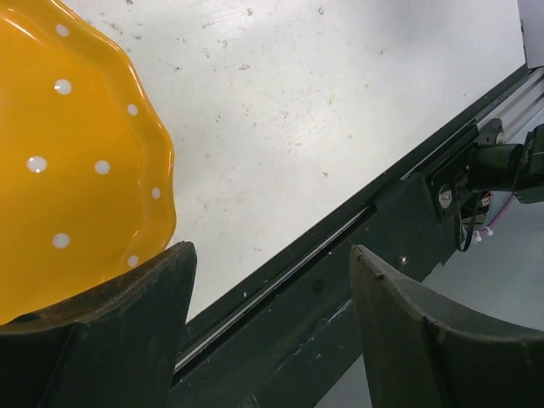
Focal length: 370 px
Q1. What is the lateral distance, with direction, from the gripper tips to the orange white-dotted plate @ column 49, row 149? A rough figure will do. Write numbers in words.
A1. one hundred fourteen millimetres left

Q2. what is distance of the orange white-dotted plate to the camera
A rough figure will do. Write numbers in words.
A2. one hundred eighty-four millimetres

